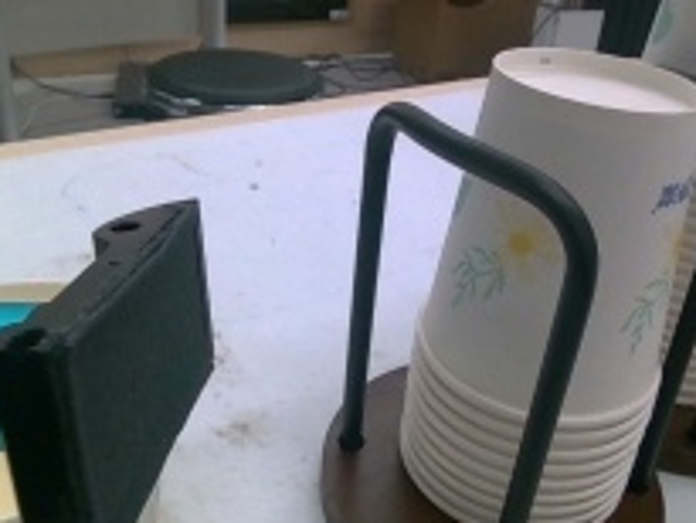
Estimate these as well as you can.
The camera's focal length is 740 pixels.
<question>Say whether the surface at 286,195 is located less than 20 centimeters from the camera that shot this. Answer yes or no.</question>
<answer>No.</answer>
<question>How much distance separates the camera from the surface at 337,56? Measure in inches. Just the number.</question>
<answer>119.5</answer>
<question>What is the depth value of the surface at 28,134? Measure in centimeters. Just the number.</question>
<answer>208.4</answer>
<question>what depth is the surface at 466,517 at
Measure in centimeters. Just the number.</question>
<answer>21.0</answer>
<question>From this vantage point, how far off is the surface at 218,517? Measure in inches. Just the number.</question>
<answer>8.9</answer>
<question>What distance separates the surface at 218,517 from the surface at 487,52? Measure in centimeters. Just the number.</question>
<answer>279.4</answer>
